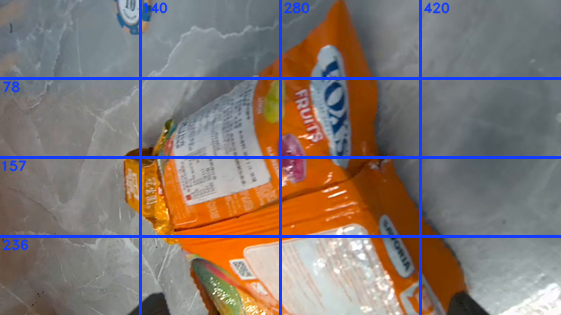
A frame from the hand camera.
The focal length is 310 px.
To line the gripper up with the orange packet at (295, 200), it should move 0.1 inches to the left and 0.3 inches up.
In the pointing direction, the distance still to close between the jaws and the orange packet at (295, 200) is 1.6 inches.
